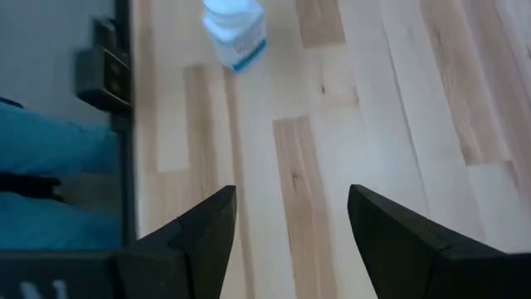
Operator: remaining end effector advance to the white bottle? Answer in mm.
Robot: approximately 137 millimetres
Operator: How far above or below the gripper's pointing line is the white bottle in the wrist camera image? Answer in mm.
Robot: up 81 millimetres
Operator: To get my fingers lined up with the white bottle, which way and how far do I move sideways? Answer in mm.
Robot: left 38 millimetres
